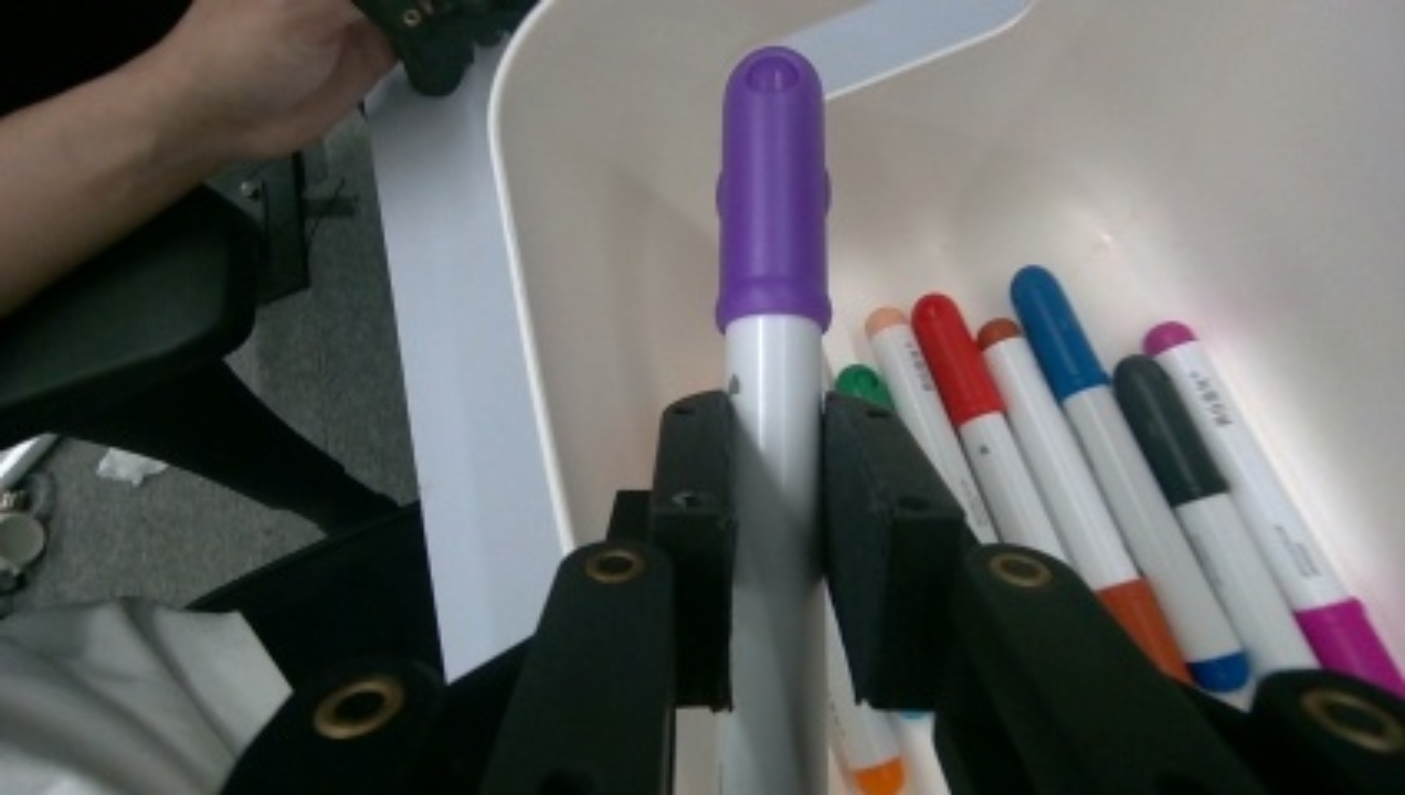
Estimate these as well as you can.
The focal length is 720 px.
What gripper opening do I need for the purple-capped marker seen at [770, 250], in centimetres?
Approx. 1.8 centimetres
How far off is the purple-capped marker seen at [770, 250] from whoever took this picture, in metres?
Approx. 0.107 metres
